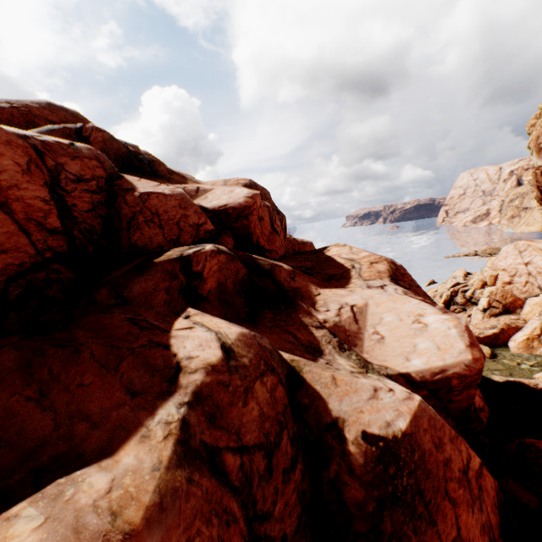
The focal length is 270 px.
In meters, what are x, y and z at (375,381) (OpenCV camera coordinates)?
(3.65, 3.86, 9.47)

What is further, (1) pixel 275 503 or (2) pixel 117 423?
(1) pixel 275 503

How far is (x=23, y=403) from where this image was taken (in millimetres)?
5617

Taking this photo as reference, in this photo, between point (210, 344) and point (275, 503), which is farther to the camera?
point (210, 344)

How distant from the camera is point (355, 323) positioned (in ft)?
45.8

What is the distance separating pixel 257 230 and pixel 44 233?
12.7 meters

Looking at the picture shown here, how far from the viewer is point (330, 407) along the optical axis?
8469 millimetres

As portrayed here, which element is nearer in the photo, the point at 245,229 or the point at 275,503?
the point at 275,503

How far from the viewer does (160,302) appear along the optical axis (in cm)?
1079

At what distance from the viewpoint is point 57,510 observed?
144 inches

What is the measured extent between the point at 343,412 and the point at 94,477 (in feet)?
21.5

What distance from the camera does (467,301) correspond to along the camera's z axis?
39906mm

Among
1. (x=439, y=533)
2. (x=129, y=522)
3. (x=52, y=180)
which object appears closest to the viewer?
(x=129, y=522)

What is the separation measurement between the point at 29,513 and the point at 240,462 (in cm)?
369

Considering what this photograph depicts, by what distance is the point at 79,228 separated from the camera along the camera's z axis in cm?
1379

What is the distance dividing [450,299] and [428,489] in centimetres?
4067

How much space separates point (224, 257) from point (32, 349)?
24.8ft

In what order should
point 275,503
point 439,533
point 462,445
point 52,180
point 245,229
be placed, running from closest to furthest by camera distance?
point 275,503, point 439,533, point 462,445, point 52,180, point 245,229

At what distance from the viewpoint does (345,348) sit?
1183 centimetres

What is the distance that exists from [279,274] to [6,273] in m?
12.2

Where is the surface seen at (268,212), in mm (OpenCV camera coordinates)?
(-259, -5141, 23672)

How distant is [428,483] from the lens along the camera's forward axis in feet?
25.0

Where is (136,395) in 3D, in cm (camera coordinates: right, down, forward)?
(-305, 284, 615)
